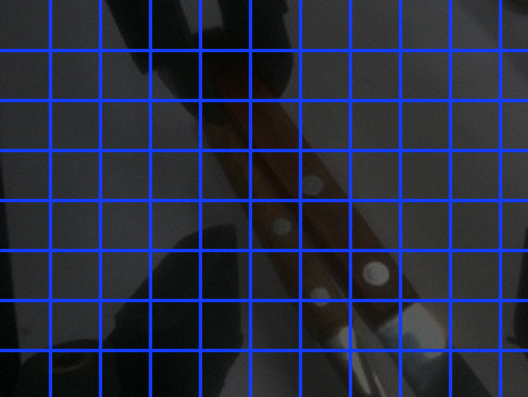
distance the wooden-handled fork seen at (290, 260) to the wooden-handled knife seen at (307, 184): 2.0 inches.
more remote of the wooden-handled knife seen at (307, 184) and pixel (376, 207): Pixel (376, 207).
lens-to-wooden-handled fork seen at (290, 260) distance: 6.2 inches.
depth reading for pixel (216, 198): 7.2 inches.
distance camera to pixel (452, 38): 9.2 inches.
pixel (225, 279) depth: 3.5 inches.
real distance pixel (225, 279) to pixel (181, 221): 3.6 inches.
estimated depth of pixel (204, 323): 3.1 inches.
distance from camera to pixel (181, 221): 7.0 inches.
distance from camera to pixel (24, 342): 6.1 inches.
